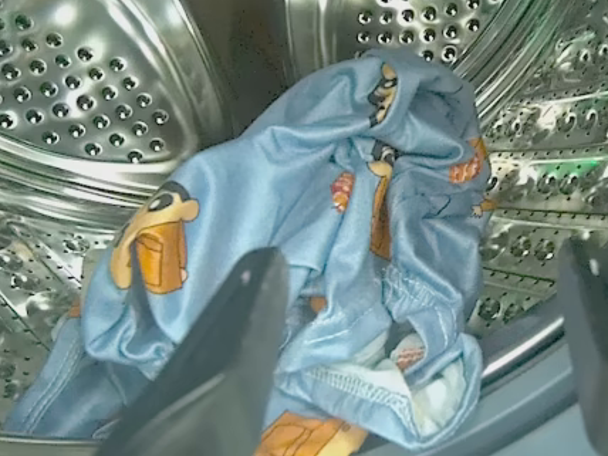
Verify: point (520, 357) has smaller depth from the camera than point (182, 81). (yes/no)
yes
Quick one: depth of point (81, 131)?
I'd say 0.490 metres.
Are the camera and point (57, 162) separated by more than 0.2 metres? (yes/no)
yes
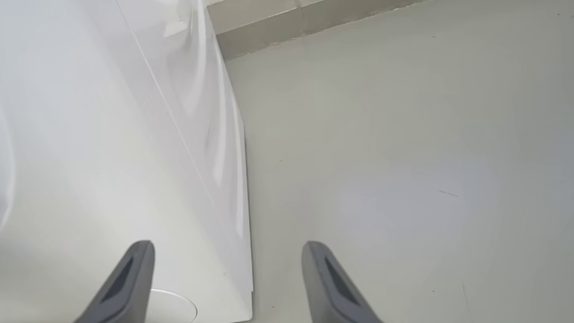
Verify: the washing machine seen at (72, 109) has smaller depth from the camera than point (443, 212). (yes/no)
yes
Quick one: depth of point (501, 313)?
I'd say 0.382 metres.
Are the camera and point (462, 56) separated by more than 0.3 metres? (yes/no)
yes
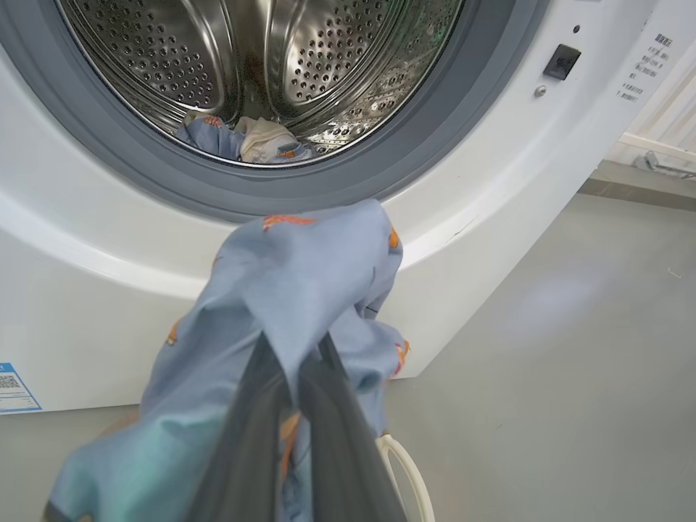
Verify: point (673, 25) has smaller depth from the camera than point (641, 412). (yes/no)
yes
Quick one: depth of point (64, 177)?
I'd say 0.192 metres.
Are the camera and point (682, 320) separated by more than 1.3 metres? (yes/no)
no
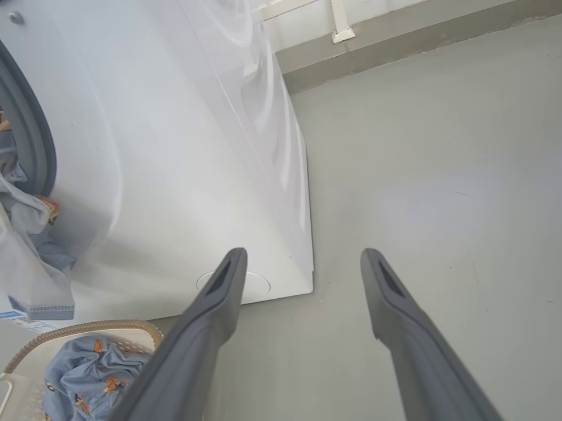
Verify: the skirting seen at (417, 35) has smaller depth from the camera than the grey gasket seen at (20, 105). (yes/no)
no
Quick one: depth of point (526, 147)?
I'd say 0.448 metres.
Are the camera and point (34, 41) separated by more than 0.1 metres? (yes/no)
yes
